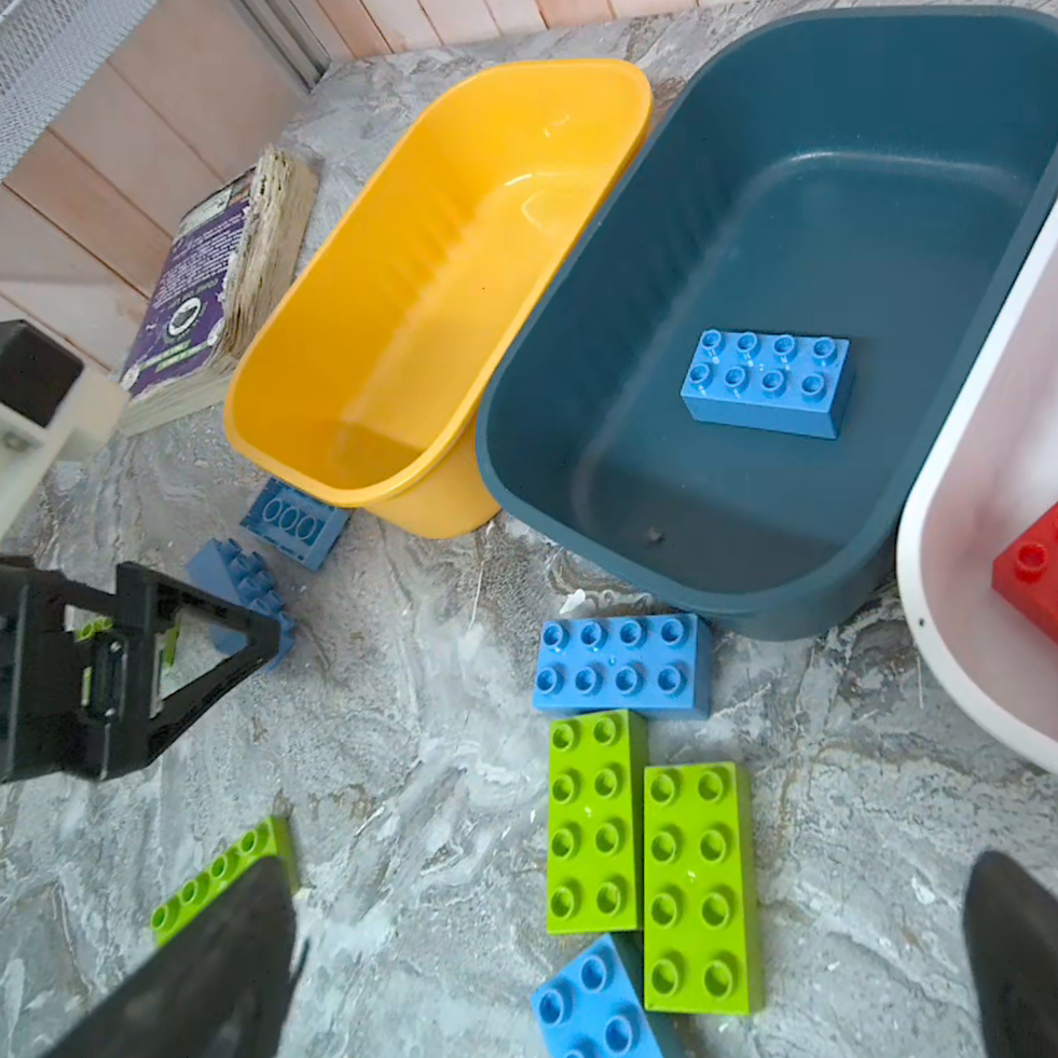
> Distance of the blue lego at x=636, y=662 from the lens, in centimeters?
Looks like 26.1 centimeters.
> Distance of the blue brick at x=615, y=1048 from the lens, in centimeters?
Looks like 20.6 centimeters.
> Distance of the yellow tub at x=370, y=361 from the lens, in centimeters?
Looks like 41.8 centimeters.
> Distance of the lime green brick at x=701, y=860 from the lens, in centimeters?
Looks like 21.9 centimeters.
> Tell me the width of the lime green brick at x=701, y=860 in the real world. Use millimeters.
Close to 34 millimeters.
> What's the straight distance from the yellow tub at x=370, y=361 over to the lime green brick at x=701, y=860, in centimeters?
Estimated: 31.3 centimeters.
